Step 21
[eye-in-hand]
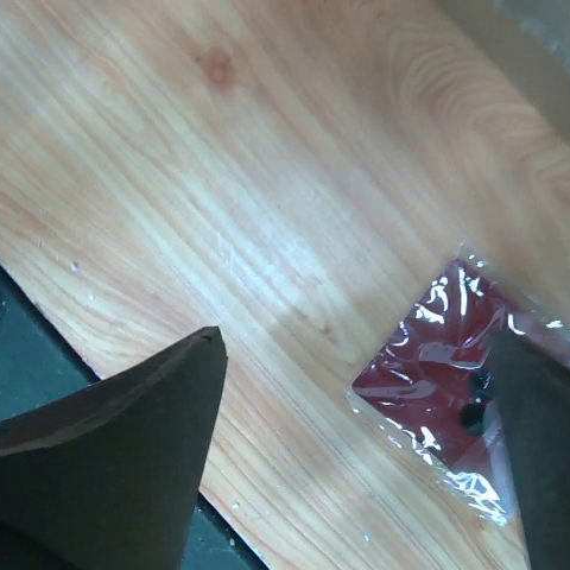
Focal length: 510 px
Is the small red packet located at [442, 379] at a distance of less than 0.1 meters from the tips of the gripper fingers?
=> Yes.
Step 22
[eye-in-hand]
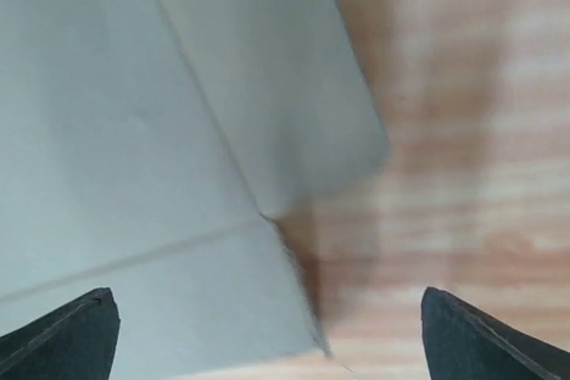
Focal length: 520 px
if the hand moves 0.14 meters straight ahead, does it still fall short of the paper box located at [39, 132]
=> No.
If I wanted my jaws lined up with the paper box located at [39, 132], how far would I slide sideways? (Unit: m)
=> Left: 0.081 meters.
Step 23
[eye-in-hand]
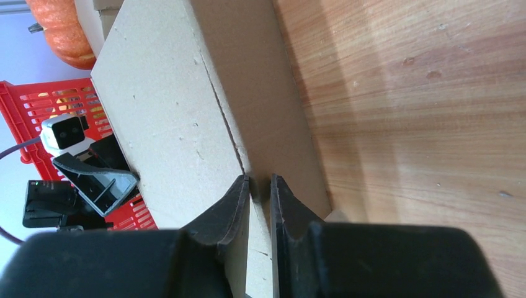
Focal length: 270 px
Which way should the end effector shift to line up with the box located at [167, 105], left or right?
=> Left.
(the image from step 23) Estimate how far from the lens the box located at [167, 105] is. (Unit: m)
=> About 0.193 meters.
